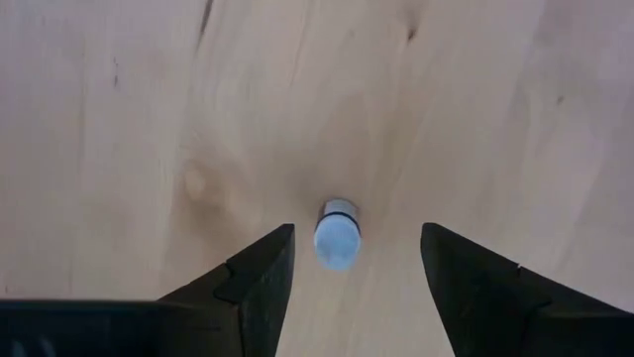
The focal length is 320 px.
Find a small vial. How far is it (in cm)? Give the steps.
Pixel: (337, 235)
Endpoints: (314, 234), (360, 234)
Apparent span = 360 - 314 = 46 px
Actual span: about 1.7 cm
Depth = focal length * actual span / apparent span = 320 * 1.7 / 46 = 11.8 cm
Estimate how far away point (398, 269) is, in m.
0.158
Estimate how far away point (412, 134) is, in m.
0.145
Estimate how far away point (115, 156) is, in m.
0.152
